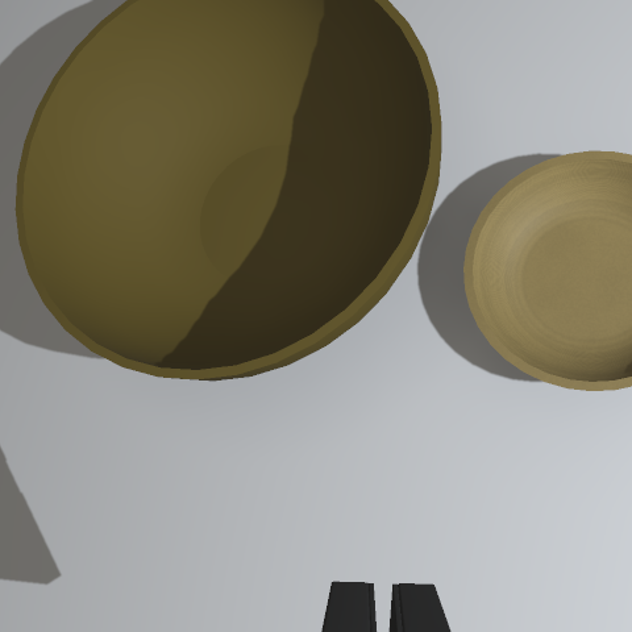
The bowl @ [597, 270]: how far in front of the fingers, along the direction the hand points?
157 mm.
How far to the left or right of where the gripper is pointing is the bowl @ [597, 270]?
82 mm to the right.
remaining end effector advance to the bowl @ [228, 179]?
218 mm.
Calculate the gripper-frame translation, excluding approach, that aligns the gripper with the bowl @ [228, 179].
50 mm to the left; 12 mm up.
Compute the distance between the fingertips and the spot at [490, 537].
144 mm.
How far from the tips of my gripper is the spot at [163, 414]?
193 mm.
